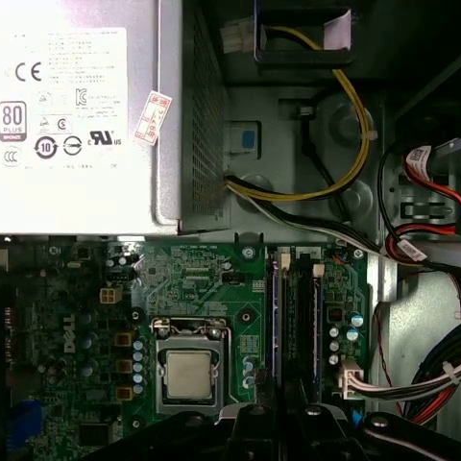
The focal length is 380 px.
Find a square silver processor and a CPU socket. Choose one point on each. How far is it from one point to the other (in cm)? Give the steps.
Square silver processor: at (188, 376), depth ≈ 25.1 cm
CPU socket: at (192, 346), depth ≈ 25.1 cm
Offset across the image ≈ 2.1 cm
Depth offset = 25.1 − 25.1 = 0.0 cm
Distance = √(offset across the image² + depth offset²) = √(2.1² + 0.0²) = 2.1 cm
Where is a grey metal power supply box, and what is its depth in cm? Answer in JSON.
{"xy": [54, 79], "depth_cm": 11.2}
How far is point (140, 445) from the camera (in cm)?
8.7
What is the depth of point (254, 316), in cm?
25.4
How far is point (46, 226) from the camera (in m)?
0.11
